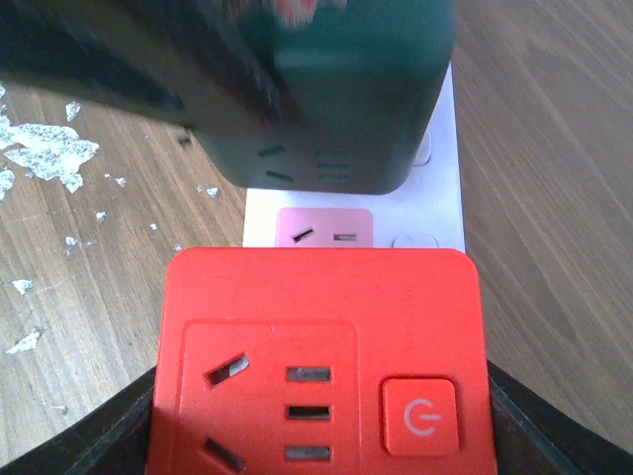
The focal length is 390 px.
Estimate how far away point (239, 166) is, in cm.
9.9
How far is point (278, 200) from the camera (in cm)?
13.8
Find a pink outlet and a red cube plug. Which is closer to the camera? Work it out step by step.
Pink outlet: pixel (324, 228), depth ≈ 13.4 cm
Red cube plug: pixel (316, 356), depth ≈ 6.9 cm
Comparison: 6.9 < 13.4
Closer: red cube plug
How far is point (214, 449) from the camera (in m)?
0.067
